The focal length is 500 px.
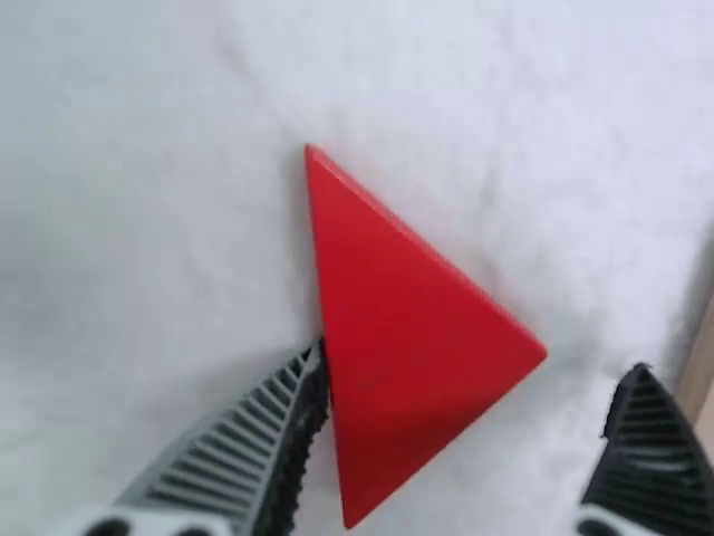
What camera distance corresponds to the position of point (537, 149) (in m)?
0.096

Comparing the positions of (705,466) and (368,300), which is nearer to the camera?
(705,466)

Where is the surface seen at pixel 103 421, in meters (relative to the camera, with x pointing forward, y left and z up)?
(0.125, 0.063, -0.038)

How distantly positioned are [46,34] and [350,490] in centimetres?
11.8

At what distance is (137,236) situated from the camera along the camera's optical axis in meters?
0.106

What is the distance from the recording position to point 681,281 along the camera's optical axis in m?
0.104

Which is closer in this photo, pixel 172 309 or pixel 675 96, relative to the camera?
pixel 675 96

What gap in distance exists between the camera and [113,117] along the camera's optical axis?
0.320 feet

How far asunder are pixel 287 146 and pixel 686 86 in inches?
2.86

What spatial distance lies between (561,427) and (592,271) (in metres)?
0.041

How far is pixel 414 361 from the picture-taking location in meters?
0.110

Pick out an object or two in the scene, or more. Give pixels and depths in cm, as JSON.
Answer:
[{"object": "red triangle", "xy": [402, 336], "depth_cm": 10.8}]

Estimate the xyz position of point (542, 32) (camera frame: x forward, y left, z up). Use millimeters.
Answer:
(88, -32, 41)

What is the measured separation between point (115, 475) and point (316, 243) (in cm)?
8.7

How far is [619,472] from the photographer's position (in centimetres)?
8.5

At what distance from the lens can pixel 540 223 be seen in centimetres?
10.2

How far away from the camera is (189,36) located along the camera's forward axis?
91mm
